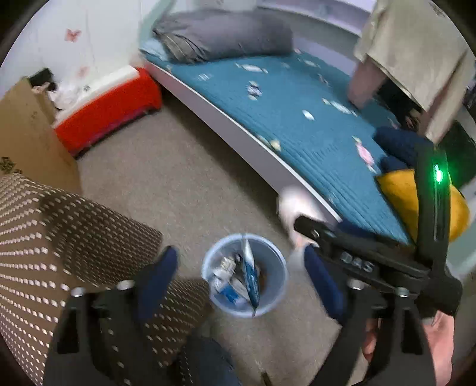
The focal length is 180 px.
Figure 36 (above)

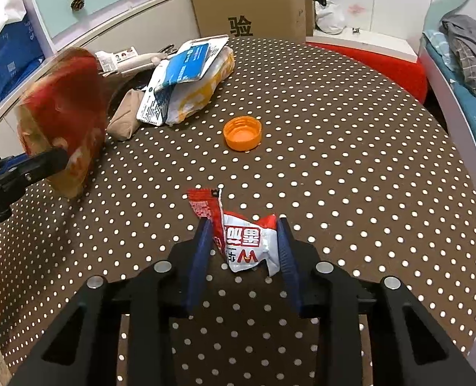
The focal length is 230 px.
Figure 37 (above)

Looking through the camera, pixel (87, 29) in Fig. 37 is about 0.504 m away.
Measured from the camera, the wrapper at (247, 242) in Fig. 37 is 0.115 m away.
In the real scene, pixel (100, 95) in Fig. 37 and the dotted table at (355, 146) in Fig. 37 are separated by 0.220 m, point to point.
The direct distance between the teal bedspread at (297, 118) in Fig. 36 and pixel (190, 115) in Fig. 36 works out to 0.875 m.
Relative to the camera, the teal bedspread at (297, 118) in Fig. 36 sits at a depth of 0.576 m.
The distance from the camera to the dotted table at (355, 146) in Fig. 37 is 0.163 m.
